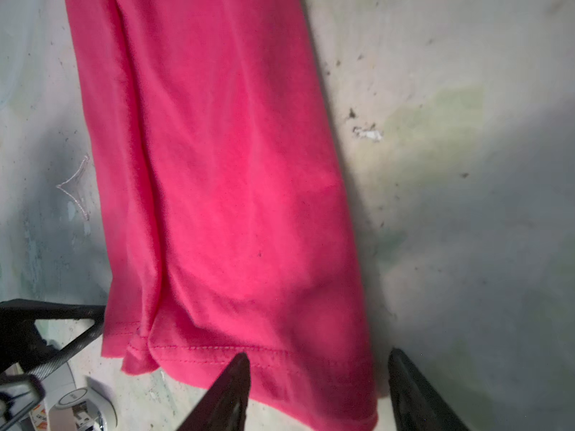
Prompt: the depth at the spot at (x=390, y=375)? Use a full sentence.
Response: Measured from the camera, the spot at (x=390, y=375) is 83 mm away.

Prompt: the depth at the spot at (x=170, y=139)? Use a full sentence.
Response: Measured from the camera, the spot at (x=170, y=139) is 146 mm away.

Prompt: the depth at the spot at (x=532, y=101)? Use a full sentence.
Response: Measured from the camera, the spot at (x=532, y=101) is 62 mm away.

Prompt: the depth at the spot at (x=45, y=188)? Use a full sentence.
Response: Measured from the camera, the spot at (x=45, y=188) is 293 mm away.

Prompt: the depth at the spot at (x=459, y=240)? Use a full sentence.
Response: Measured from the camera, the spot at (x=459, y=240) is 73 mm away.

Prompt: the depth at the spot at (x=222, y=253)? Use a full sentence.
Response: Measured from the camera, the spot at (x=222, y=253) is 127 mm away.

